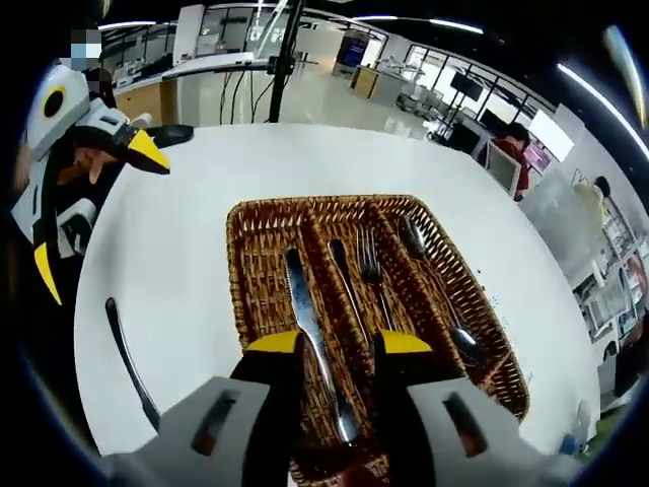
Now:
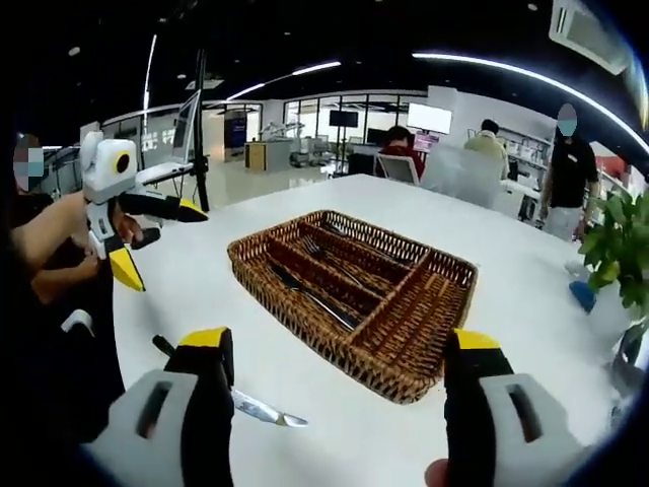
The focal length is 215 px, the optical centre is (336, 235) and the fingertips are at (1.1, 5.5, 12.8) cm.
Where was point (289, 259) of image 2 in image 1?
[314, 262]
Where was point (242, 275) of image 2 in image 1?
[234, 263]
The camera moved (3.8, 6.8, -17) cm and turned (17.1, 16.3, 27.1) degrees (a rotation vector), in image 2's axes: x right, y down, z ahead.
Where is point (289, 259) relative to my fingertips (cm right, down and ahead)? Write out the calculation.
Same point in image 1: (314, 262)
Lens distortion: small
Without the rotation = (314, 262) rotated by (-17.1, -16.3, -27.1) degrees = (280, 358)
Disparity in y = 358 - 259 = 99 px
Pixels from centre = 358 - 235 = 123 px
Depth = (focal length × move down - pixels from centre × move ahead) / disparity = (215 × 6.8 - 123 × (-17)) / 99 = (1462 - (-2091)) / 99 = 3553 / 99 = 35.9 cm
Right of the camera ≈ -8.0 cm
Down from the camera ≈ 4.0 cm
From the fingertips = (right, down, depth) - fingertips = (-8.0, 4.0, 35.9) - (1.1, 5.5, 12.8) = (-9.1, -1.5, 23.1) cm
If I closed now, would that point be between the fingertips? no
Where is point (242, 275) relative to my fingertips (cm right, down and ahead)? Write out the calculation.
Same point in image 1: (234, 263)
Lens distortion: small
Without the rotation = (234, 263) rotated by (-17.1, -16.3, -27.1) degrees = (177, 425)
Disparity in y = 425 - 275 = 150 px
Pixels from centre = 425 - 235 = 190 px
Depth = (focal length × move down - pixels from centre × move ahead) / disparity = (215 × 6.8 - 190 × (-17)) / 150 = (1462 - (-3230)) / 150 = 4692 / 150 = 31.3 cm
Right of the camera ≈ -14.8 cm
Down from the camera ≈ 6.3 cm
From the fingertips = (right, down, depth) - fingertips = (-14.8, 6.3, 31.3) - (1.1, 5.5, 12.8) = (-15.9, 0.8, 18.5) cm
If I closed now, would that point be between the fingertips? no
